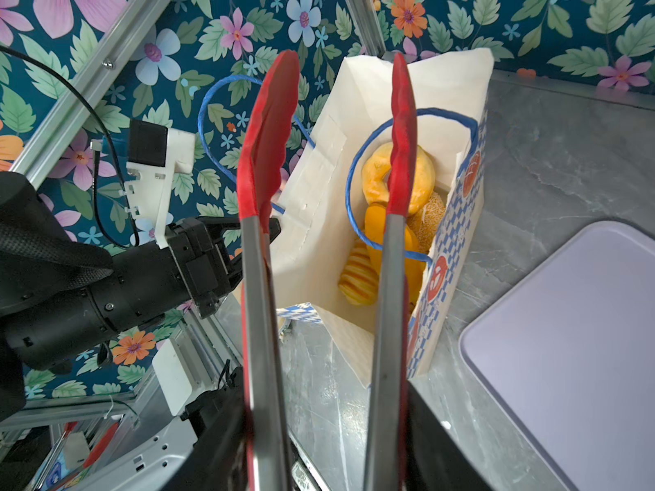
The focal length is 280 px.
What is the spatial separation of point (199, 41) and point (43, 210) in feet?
1.363

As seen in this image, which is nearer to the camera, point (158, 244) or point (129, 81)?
point (158, 244)

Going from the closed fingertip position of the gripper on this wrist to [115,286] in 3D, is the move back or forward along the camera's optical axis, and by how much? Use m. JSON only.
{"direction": "forward", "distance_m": 0.109}

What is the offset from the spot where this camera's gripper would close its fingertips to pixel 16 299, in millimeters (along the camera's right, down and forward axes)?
(-184, -17, 67)

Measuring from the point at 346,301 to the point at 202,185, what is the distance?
381 millimetres

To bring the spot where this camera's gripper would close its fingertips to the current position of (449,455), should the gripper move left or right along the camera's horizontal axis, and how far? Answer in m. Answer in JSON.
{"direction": "right", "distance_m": 0.031}

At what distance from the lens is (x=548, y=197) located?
421 millimetres

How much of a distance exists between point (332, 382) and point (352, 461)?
0.106 metres

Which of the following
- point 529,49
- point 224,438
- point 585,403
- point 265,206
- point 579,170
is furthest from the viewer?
point 529,49

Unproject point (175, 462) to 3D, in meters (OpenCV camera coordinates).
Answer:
(-0.200, 0.267, 0.366)

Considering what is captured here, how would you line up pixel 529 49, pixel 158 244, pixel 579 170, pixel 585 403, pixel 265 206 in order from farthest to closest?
pixel 529 49
pixel 579 170
pixel 585 403
pixel 158 244
pixel 265 206

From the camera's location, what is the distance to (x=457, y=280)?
1.418ft

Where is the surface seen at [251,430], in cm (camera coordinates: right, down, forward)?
(-2.0, 4.6, 7.4)

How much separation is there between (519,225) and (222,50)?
56.9 cm

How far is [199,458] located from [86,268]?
7.11 inches

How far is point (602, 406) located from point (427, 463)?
0.420m

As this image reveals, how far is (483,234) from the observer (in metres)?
0.445

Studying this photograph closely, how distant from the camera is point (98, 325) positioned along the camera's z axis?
7.94 inches

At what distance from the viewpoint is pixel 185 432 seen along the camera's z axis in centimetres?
39.2

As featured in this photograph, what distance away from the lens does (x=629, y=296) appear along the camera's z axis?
347 mm

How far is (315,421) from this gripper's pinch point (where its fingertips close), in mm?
447

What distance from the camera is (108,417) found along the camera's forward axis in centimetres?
66.3

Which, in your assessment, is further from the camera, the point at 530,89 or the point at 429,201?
the point at 530,89

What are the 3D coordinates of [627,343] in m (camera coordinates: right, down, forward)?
(0.358, 0.110, 0.336)

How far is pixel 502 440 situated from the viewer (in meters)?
0.365

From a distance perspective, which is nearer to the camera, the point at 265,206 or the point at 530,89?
the point at 265,206

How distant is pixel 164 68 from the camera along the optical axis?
436 mm
